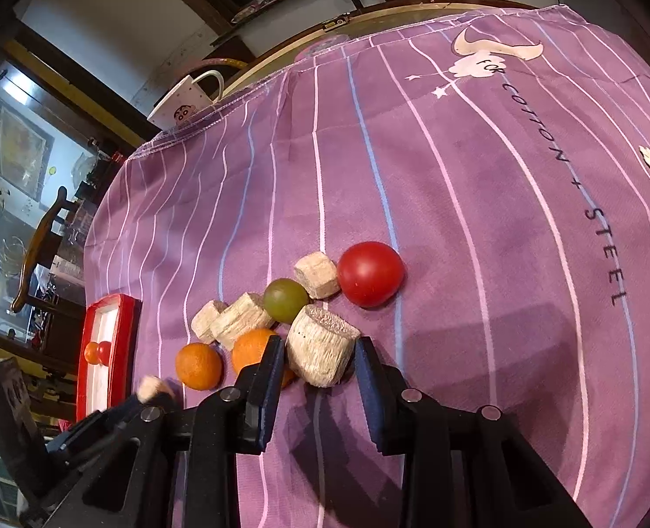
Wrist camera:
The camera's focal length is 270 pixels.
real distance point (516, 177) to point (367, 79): 19.3cm.
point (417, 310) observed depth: 12.4cm.
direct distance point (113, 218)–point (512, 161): 55.0cm.
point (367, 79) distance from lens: 22.9cm.
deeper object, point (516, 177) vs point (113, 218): Point (113, 218).
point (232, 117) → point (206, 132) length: 5.5cm.
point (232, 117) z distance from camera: 34.1cm.
